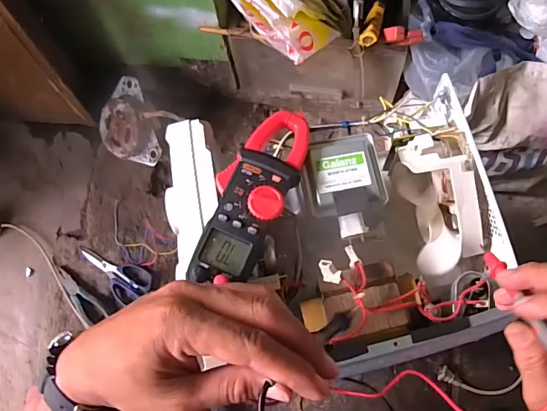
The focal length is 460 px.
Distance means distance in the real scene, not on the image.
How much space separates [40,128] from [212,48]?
51.9cm

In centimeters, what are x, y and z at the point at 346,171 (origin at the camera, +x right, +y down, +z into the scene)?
(6.5, -3.0, 40.1)

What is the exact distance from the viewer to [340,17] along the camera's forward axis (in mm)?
698

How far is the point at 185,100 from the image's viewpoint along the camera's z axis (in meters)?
0.897

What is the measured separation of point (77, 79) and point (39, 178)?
245 millimetres

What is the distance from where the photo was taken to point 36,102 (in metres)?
0.876

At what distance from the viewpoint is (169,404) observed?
9.11 inches

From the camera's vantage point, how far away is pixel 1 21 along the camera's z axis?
63.3cm

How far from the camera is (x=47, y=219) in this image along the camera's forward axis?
93.0 cm

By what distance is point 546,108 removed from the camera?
62.5cm

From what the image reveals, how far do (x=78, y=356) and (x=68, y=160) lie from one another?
0.832 meters

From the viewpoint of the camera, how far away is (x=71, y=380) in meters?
0.246

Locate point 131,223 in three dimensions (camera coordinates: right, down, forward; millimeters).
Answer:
(-290, 40, 898)

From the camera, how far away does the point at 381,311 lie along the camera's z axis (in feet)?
1.197

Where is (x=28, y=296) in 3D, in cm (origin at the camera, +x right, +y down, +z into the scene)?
(-54.0, 20.1, 88.1)
